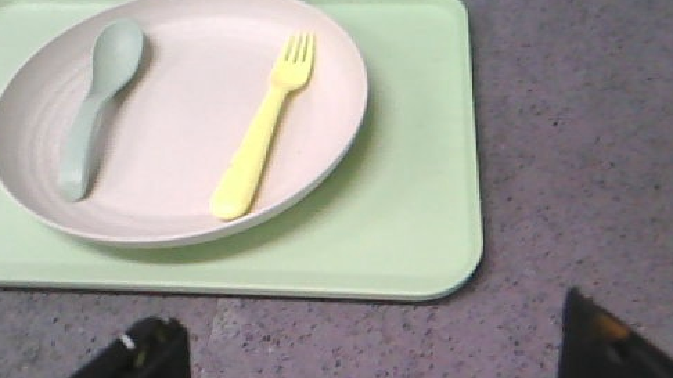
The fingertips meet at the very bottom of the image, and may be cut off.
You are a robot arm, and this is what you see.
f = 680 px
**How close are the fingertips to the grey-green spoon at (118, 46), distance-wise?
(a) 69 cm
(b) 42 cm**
(b)

